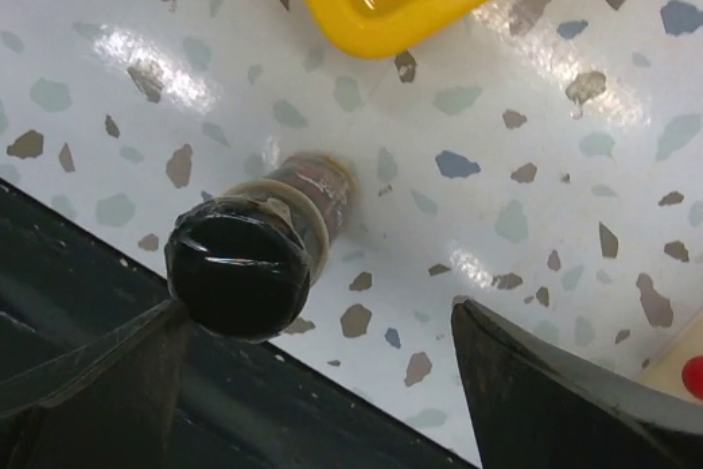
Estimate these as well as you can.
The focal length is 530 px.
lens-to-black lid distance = 13 cm
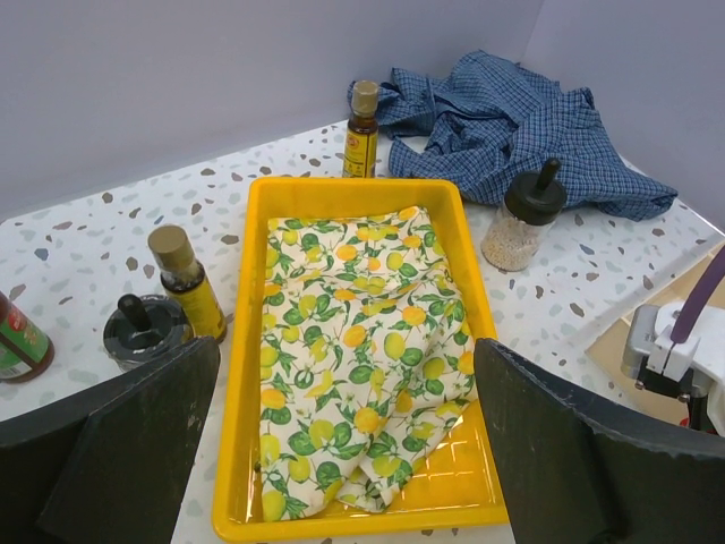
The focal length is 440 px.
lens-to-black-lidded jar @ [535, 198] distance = 46 cm
